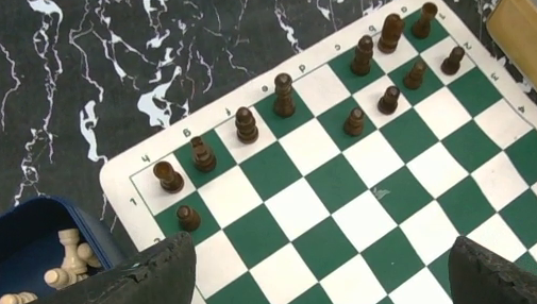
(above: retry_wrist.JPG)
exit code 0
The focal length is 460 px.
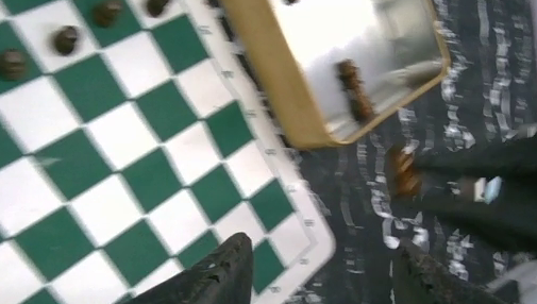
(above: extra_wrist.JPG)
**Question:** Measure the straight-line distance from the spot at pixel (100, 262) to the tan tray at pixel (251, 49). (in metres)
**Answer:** about 0.197m

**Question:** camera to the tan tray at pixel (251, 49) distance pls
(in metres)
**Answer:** about 0.383m

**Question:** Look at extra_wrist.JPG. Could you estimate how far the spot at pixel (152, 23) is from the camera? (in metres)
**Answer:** about 0.351m

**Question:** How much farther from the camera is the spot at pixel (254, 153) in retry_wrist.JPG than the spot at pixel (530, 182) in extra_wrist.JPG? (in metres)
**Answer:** 0.152m

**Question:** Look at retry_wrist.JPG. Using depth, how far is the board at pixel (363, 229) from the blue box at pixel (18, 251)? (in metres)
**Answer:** about 0.246m

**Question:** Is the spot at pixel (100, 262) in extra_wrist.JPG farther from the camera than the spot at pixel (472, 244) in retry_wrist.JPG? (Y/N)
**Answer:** Y

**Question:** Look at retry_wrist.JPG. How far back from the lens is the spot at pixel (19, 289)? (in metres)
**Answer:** about 0.334m

